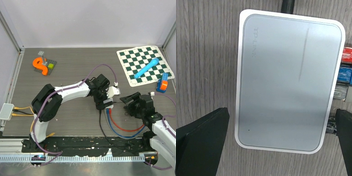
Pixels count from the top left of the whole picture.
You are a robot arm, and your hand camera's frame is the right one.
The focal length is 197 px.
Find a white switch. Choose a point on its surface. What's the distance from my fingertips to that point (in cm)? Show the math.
Where the fingertips would meet: pixel (280, 112), depth ≈ 14.9 cm
White switch: pixel (287, 80), depth ≈ 13.6 cm
Forward = object depth - fingertip depth = 13.6 - 14.9 = -1.3 cm
Right of the fingertips ≈ 0.5 cm
Down from the fingertips ≈ -2.3 cm
Total distance = sqrt(forward^2 + right^2 + down^2) = sqrt((-1.3)^2 + 0.5^2 + (-2.3)^2) = 2.7 cm
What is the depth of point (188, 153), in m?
0.088
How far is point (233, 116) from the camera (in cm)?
17.0
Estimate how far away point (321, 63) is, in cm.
13.2
